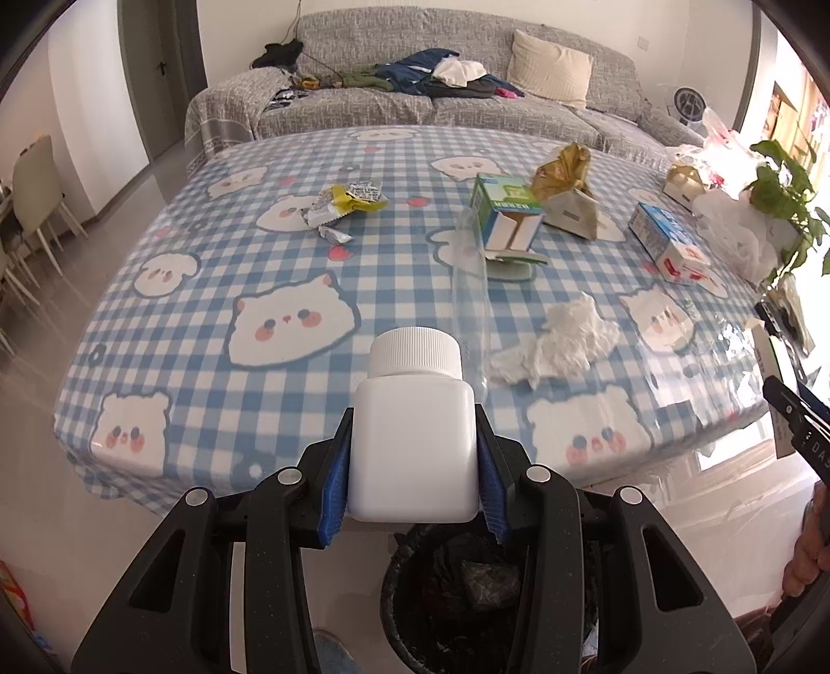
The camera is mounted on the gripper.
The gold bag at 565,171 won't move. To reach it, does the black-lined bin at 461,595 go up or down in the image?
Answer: Up
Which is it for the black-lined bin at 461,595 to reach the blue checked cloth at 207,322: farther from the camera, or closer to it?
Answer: Closer
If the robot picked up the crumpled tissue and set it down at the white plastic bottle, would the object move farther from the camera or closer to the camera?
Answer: Closer
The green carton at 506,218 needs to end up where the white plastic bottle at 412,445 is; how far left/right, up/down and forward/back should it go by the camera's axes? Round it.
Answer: 0.08m to the left, 0.13m down, 0.16m back
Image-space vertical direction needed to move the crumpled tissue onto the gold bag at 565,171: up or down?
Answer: Up
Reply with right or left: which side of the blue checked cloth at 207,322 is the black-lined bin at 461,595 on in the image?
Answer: Right
